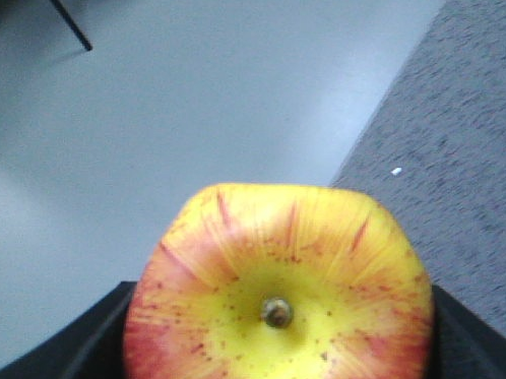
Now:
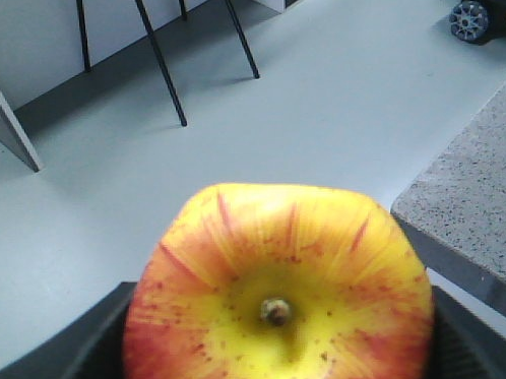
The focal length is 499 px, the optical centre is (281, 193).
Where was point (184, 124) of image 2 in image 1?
[89, 48]
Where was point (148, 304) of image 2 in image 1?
moved
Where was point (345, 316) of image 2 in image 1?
moved
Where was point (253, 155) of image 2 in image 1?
[173, 76]
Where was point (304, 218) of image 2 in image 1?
moved
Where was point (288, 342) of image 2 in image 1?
moved
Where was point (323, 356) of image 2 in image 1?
moved
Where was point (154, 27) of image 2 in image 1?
out of view
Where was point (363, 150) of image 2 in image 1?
[294, 50]
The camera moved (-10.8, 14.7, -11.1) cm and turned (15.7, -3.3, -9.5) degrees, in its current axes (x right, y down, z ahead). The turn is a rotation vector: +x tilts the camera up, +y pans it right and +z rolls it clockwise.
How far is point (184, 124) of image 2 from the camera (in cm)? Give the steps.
Same point in image 1: (89, 48)
Lens distortion: small
Corrected for the turn = (89, 48) rotated by (-15.7, 3.3, 9.5) degrees = (143, 164)
Shift in x = 143 - 184 = -41 px
Pixels from centre = 143 - 281 = -138 px
Depth = (focal length * move right - pixels from centre * move ahead) / shift = (499 * (-10.8) - (-138) * (-11.1)) / (-41) = (-5389.2 - 1531.8) / (-41) = -6921 / (-41) = 168.8 cm
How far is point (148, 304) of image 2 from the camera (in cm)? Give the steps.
Same point in image 1: it moved, so can't triangulate
Depth by eye ~ 10.1 cm
